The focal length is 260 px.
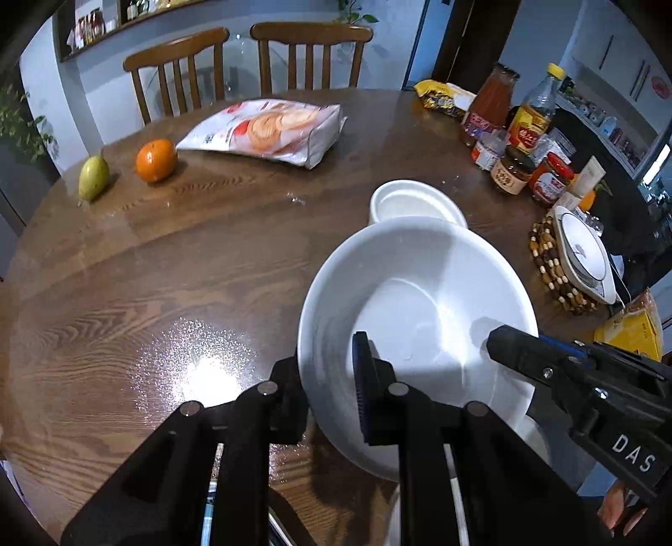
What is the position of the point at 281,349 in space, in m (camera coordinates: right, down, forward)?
(-0.044, 0.059, 0.195)

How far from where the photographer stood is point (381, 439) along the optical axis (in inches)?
2.58

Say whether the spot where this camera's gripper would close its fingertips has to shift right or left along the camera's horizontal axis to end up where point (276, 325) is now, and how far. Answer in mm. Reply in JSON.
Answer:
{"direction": "left", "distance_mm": 49}

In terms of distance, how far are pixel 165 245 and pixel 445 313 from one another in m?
0.265

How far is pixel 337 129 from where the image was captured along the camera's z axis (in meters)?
0.304

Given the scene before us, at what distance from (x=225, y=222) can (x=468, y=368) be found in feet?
0.831

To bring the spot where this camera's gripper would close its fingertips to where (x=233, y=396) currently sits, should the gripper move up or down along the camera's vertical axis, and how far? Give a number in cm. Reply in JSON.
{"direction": "down", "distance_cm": 5.9}

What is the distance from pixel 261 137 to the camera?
0.868ft

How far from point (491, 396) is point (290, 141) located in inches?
11.50

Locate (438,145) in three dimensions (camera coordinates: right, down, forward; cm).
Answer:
(17.6, -22.3, 38.3)

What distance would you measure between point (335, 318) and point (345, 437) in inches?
2.15

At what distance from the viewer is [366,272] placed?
0.416 feet

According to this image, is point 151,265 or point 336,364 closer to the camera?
point 336,364

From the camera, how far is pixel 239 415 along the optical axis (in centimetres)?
6.5

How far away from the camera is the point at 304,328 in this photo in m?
0.090

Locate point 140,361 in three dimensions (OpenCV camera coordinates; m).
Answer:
(-0.173, 0.076, 0.168)

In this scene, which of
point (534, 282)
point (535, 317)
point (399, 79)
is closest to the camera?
point (535, 317)

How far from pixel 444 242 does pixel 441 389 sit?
83 millimetres

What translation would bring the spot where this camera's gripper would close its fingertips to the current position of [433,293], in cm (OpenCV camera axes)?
(5.6, -2.4, 1.1)

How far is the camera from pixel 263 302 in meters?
0.212

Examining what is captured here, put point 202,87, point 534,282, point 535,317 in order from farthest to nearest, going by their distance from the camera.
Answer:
point 202,87
point 534,282
point 535,317

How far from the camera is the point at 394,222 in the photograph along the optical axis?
0.112m

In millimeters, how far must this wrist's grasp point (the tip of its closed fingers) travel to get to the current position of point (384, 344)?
27

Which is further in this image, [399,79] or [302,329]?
[399,79]

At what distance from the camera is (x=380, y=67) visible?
110.2 centimetres

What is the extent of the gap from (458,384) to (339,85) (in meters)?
1.493

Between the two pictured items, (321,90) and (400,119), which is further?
(321,90)
